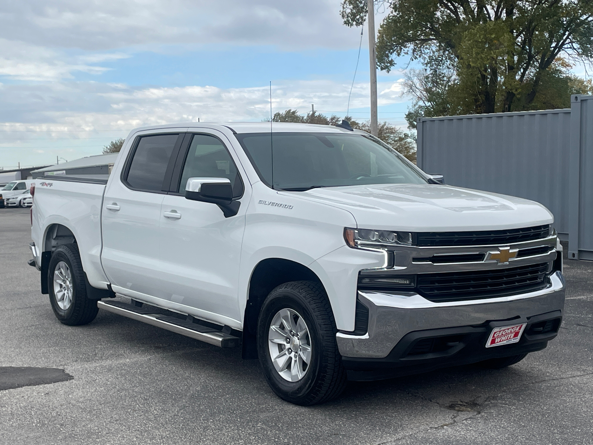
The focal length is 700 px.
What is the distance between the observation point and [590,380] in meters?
5.26

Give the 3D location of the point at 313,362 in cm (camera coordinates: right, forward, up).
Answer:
(11, 452, -91)

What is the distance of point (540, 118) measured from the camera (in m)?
13.7

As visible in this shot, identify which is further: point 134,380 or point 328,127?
point 328,127

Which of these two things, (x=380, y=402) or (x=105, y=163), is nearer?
(x=380, y=402)

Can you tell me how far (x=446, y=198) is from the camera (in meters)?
4.79

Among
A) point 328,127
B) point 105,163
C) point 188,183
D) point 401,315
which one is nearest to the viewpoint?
point 401,315

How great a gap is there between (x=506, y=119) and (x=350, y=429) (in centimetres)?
1117

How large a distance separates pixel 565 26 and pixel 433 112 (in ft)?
21.6

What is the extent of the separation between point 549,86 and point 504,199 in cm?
2736

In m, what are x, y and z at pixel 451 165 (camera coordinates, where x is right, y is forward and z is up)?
(3.40, 15.25, 1.25)

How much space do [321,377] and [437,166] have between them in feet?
38.1

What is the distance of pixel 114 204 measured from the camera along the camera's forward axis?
21.3 ft

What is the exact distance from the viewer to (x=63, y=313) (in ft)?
24.3

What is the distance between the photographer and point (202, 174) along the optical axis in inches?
228

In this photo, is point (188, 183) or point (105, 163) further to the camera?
point (105, 163)

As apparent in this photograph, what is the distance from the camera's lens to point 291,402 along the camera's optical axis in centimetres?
476

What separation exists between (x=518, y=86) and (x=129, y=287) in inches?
962

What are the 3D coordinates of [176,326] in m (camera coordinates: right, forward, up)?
(-0.96, 5.58, -0.83)

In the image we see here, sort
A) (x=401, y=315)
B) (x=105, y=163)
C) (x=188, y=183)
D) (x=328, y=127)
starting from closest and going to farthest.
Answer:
(x=401, y=315) → (x=188, y=183) → (x=328, y=127) → (x=105, y=163)

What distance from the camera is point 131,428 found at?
4.32 meters

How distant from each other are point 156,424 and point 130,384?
0.95m

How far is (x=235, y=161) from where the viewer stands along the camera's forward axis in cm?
541
